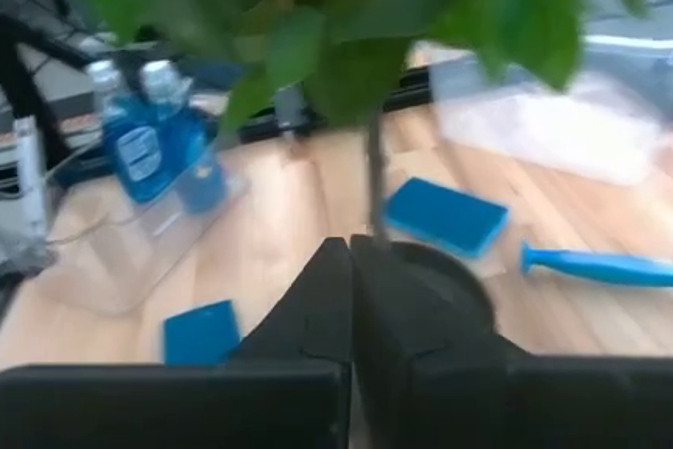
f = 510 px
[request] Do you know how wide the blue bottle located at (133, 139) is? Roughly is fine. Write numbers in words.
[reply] Six centimetres.
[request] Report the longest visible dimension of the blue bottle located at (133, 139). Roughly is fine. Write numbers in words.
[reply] Seventeen centimetres.
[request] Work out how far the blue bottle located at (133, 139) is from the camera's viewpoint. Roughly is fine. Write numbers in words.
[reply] Fifty-eight centimetres.
